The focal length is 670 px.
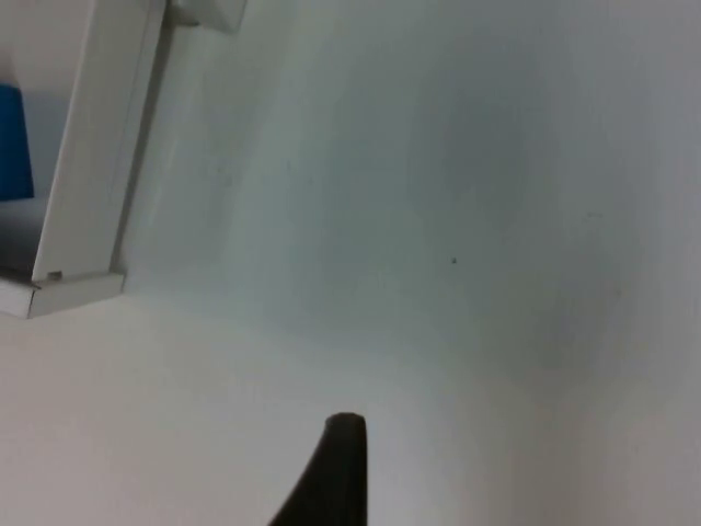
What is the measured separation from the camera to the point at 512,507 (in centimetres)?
29.6

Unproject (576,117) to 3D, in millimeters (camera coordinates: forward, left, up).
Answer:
(304, -103, 74)

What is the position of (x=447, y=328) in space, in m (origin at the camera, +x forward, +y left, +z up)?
(0.303, -0.045, -0.021)

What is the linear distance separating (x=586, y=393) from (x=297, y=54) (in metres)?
0.204

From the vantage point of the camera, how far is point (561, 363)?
0.298 metres

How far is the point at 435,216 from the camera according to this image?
0.307 meters

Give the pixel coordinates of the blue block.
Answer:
[12, 144]

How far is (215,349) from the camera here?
12.29 inches

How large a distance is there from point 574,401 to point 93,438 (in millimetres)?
220

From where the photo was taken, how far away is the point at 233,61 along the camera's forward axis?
0.320m

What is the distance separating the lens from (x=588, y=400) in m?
0.296

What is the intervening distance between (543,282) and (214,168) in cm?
16.2

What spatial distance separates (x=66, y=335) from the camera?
31.9 cm

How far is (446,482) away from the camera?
0.299 meters

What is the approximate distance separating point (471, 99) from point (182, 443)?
208 millimetres
